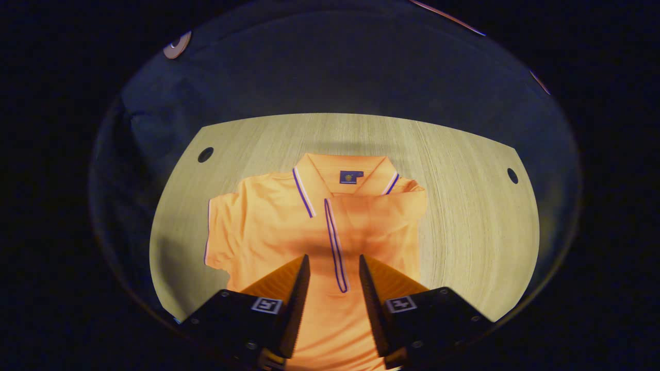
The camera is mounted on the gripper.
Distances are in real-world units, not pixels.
| pixel (389, 215) to pixel (377, 114) dist | 290 millimetres |
| nearest to cam (pixel (389, 215)|pixel (397, 278)) | Pixel (397, 278) |
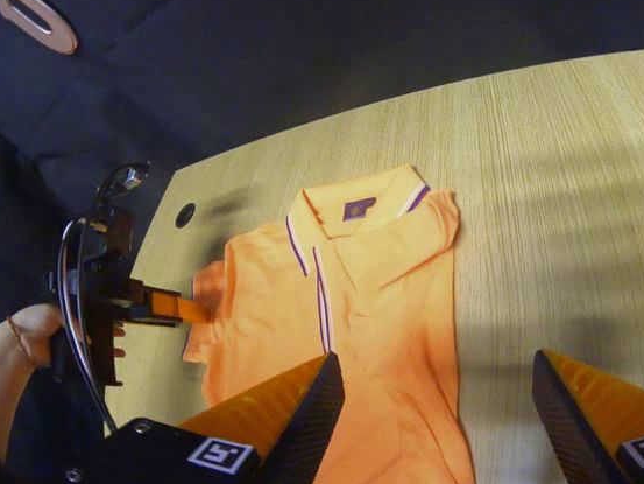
| pixel (175, 60) to pixel (151, 22) dist | 81 millimetres |
| nearest to cam (pixel (175, 60)|pixel (545, 316)) | Pixel (545, 316) |
